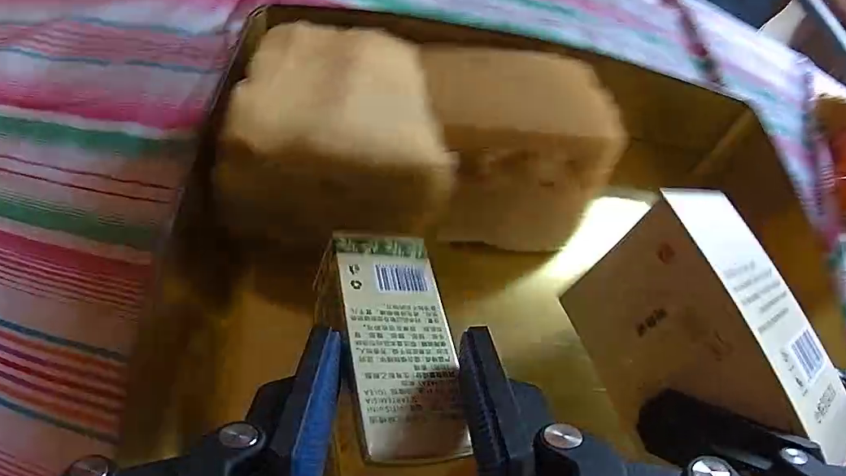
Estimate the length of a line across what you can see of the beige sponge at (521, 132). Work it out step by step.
Real span ≈ 8.2 cm
Endpoints: (517, 250), (525, 51)
Span in the image = √((525 - 517)² + (250 - 51)²) = 199 px
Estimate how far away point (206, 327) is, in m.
0.16
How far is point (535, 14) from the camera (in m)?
0.31
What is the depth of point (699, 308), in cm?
11.8
